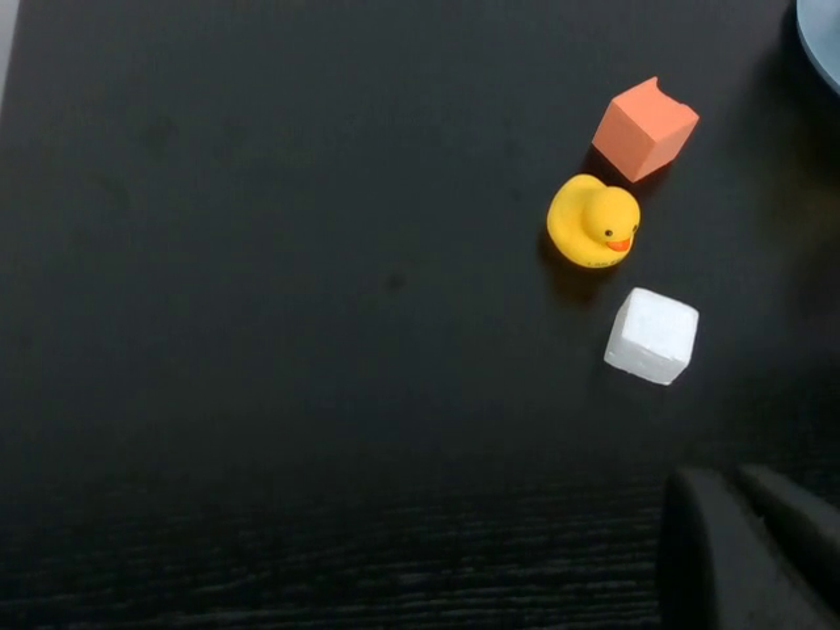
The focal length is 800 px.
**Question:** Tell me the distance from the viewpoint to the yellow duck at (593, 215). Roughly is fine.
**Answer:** 44 centimetres

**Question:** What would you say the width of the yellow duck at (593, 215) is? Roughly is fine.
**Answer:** 5 centimetres

